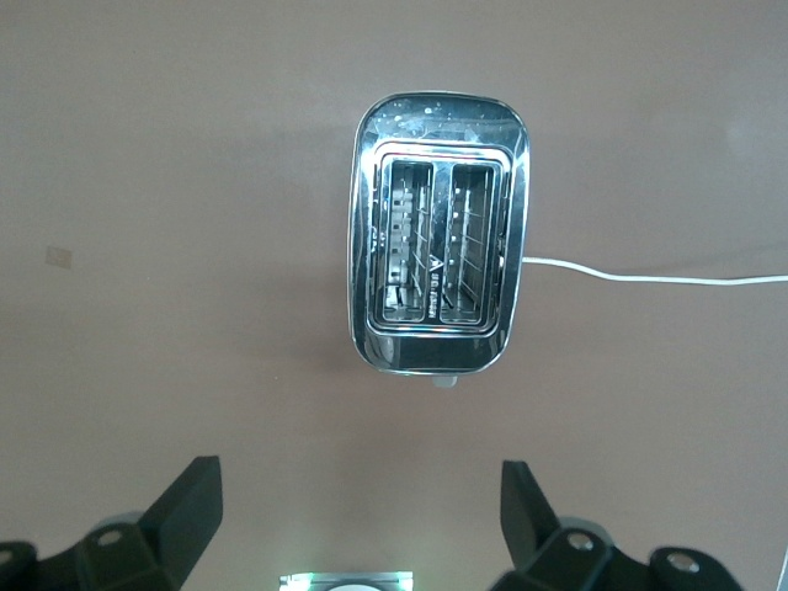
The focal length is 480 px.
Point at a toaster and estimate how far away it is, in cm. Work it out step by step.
Pixel: (441, 235)
Edge pixels: (427, 374), (445, 93)
Size in pixels = √((445 − 427)² + (374 − 93)²) = 282 px
Real size ≈ 24.8 cm
Distance from the camera = focal length × real size ÷ size in pixels = 480 × 24.8 ÷ 282 = 42.2 cm
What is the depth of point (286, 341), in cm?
62.0
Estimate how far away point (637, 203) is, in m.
0.604
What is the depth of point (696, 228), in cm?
61.4
